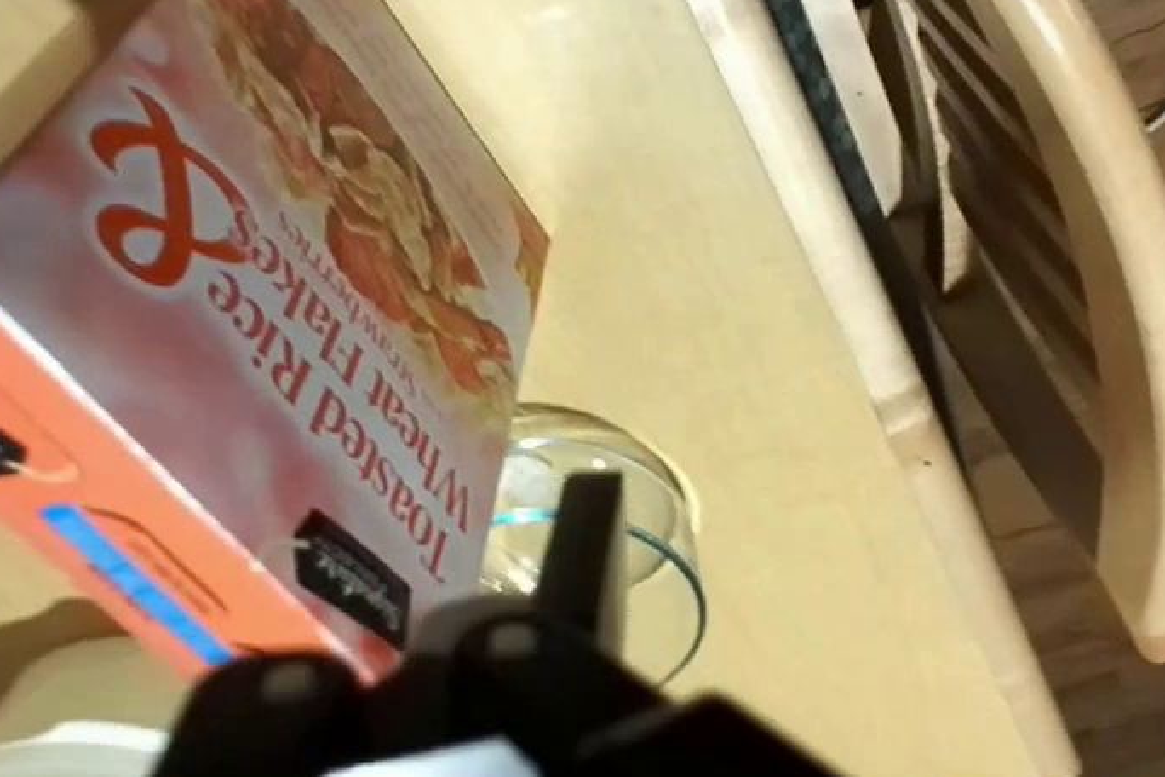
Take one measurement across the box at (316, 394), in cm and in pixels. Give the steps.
Physical size ≈ 18.2 cm
Edge pixels: (48, 116), (478, 561)
Size in pixels = √((478 − 48)² + (561 − 116)²) = 619 px
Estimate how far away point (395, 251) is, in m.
0.431
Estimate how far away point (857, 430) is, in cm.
65.4
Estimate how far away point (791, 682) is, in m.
0.786
